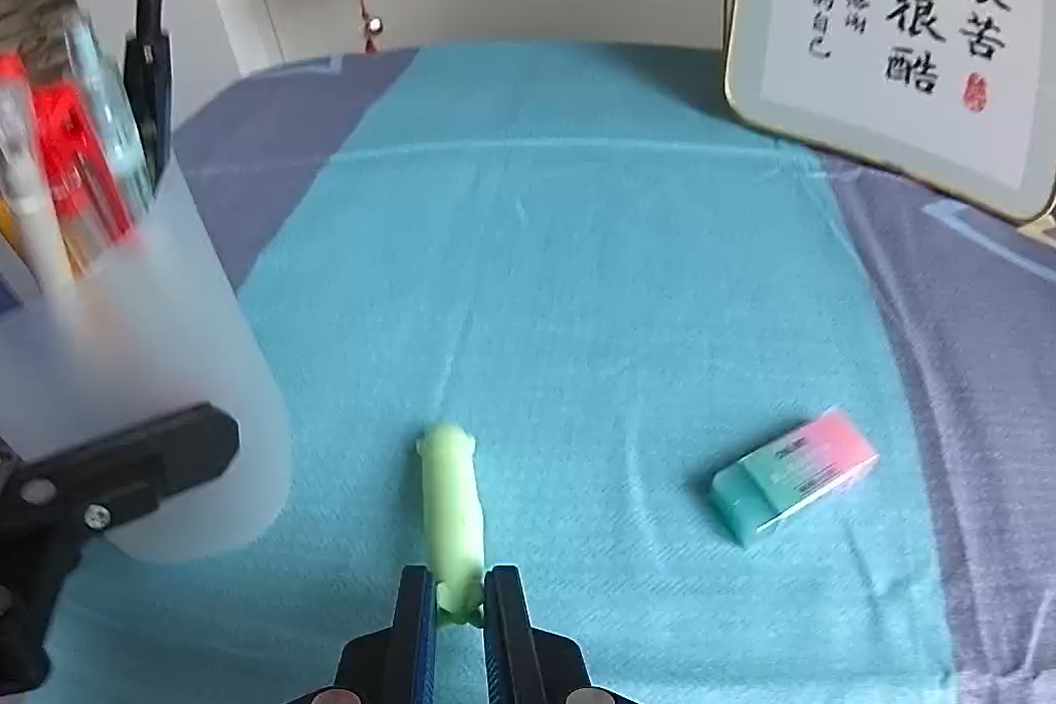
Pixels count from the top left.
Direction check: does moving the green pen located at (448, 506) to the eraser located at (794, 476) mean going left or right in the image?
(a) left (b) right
b
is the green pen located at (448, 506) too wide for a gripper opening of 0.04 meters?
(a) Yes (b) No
b
